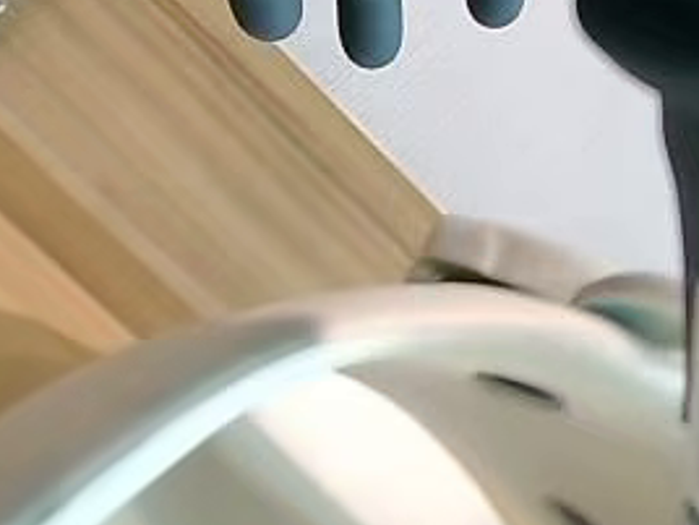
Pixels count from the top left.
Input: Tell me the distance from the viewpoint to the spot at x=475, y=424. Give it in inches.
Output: 4.7
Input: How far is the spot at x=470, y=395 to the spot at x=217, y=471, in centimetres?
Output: 3.6
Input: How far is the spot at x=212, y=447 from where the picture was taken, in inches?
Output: 4.5
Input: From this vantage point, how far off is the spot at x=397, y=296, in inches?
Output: 3.1
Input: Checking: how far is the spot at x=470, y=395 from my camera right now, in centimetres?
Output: 11.4
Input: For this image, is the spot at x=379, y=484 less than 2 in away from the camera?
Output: nope
